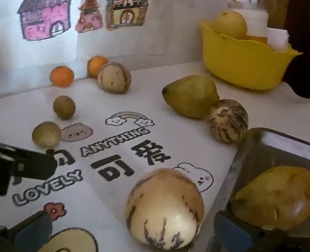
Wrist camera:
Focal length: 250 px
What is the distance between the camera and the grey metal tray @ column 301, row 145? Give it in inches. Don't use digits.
twelve inches

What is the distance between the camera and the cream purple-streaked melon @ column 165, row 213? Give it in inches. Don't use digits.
six inches

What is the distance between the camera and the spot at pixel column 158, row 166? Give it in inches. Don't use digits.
ten inches

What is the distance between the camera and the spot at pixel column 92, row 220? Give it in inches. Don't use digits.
seven inches

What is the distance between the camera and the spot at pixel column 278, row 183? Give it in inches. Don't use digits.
seven inches

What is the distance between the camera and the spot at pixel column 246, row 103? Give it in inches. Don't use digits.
sixteen inches

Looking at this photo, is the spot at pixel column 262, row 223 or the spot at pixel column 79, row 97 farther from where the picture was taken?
the spot at pixel column 79, row 97

